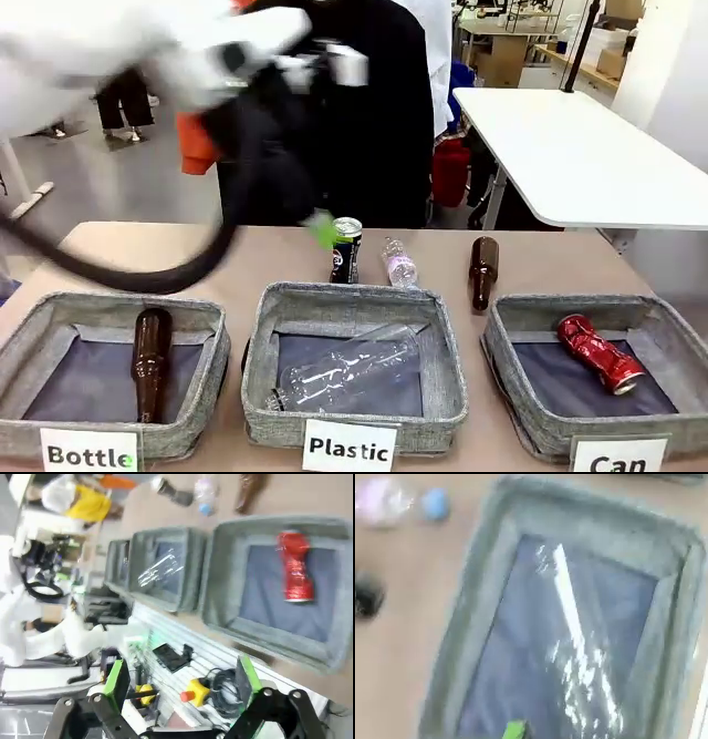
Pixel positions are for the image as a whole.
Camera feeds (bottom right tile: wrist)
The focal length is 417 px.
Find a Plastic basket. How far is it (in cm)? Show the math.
Location: (601, 503)
Endpoints: (452, 615), (689, 681)
Apparent size = √((689 − 452)² + (681 − 615)²) = 246 px
Real size ≈ 22.2 cm
Distance from the camera = focal length × real size ÷ apparent size = 417 × 22.2 ÷ 246 = 37.6 cm
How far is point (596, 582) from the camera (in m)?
0.451
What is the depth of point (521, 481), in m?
0.379
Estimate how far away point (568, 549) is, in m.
0.451
